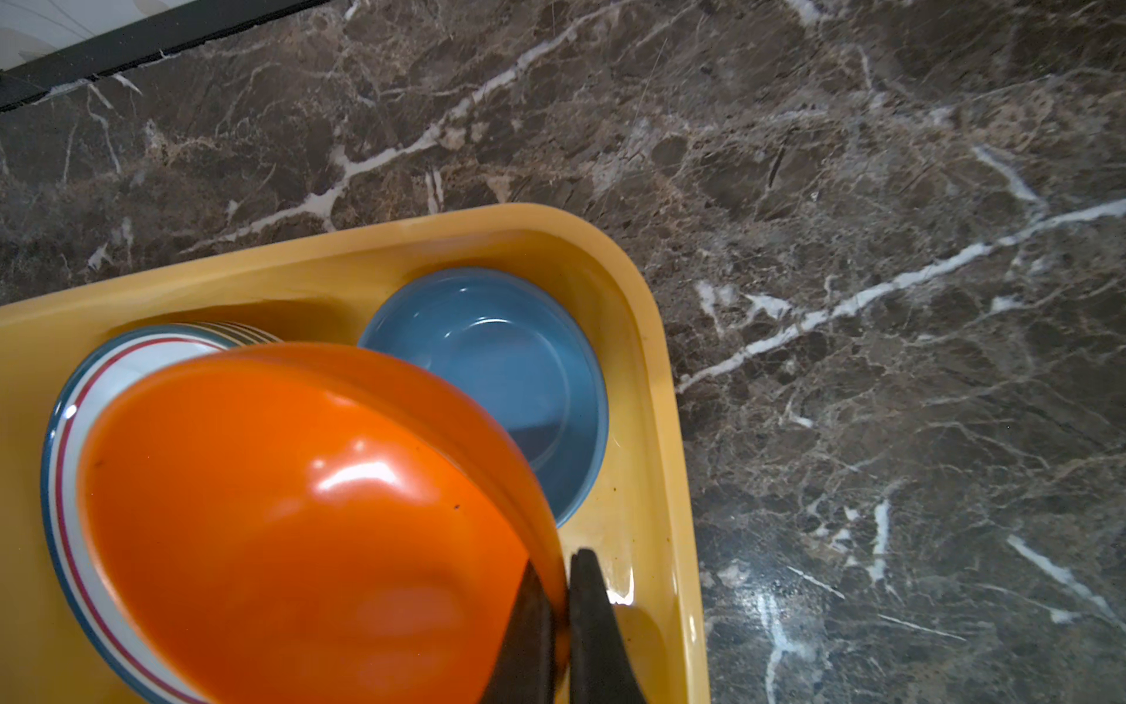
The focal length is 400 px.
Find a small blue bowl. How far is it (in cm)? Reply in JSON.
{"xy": [471, 324], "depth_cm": 19.7}
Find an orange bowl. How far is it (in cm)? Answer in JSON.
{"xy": [314, 511], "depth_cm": 11.8}
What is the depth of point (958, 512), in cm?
18.6
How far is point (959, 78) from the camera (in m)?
0.169
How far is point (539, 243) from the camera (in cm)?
13.9
